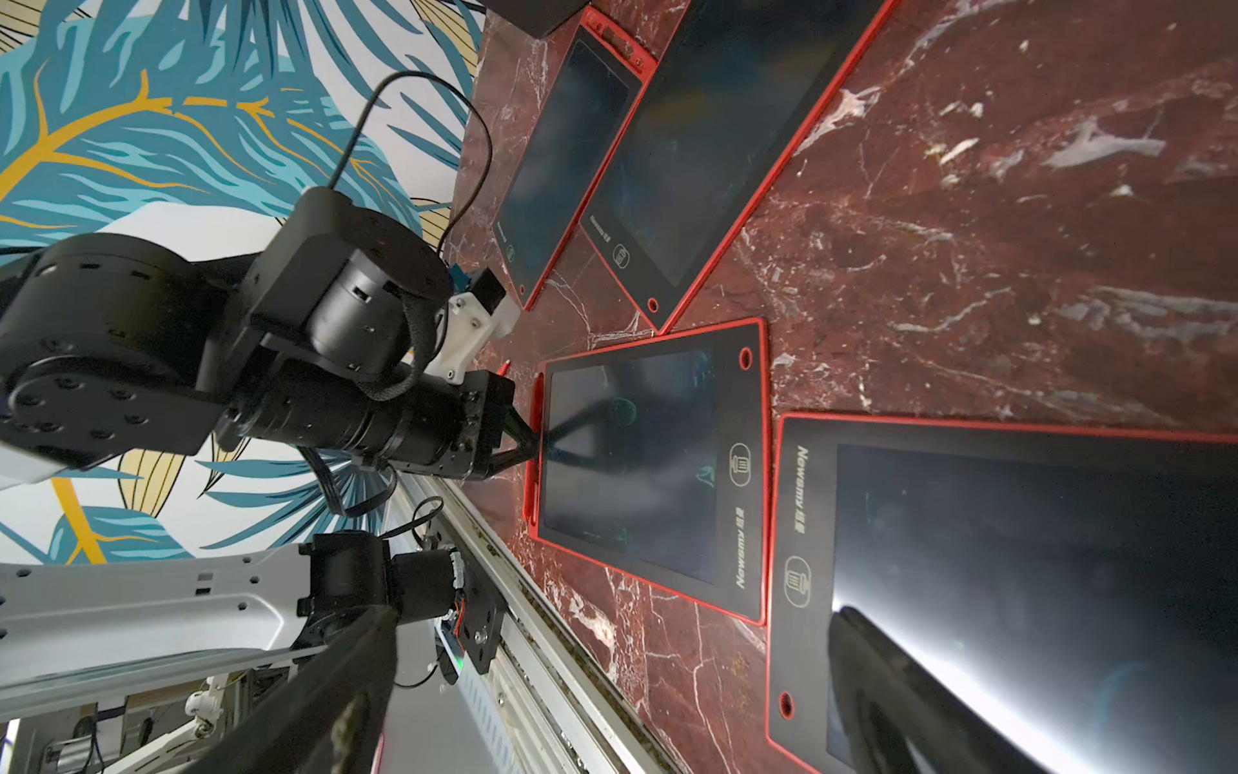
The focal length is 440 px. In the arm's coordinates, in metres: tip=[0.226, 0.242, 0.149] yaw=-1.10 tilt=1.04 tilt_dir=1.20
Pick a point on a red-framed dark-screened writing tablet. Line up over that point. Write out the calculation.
Red-framed dark-screened writing tablet: at (647, 482)
Going straight down, the gripper lands at: (855, 566)
Error right in the picture ≈ -0.121 m
Error up in the picture ≈ 0.034 m
Picture right, in the arm's axes = (cos(yaw), sin(yaw)) = (cos(-1.10), sin(-1.10)) = (0.454, -0.891)
Picture up, in the arm's axes = (-sin(yaw), cos(yaw)) = (0.891, 0.454)
Move = error right * picture right + error up * picture up = -0.121 * (0.454, -0.891) + 0.034 * (0.891, 0.454) = (-0.025, 0.123) m
New position = tip + move = (0.226, 0.242) + (-0.025, 0.123) = (0.201, 0.365) m
Distance to move = sqrt((-0.025)^2 + 0.123^2) = 0.126 m
Already lined up (within 0.02 m)? 0.126 >= 0.02, so no
